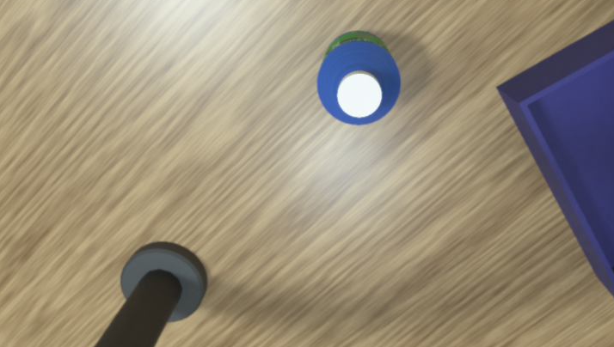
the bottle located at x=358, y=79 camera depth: 36.5 centimetres
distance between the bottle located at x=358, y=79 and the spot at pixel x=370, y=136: 16.3 centimetres
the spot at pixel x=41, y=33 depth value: 51.5 centimetres
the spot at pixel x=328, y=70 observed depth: 39.9 centimetres
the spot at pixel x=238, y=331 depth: 61.1 centimetres
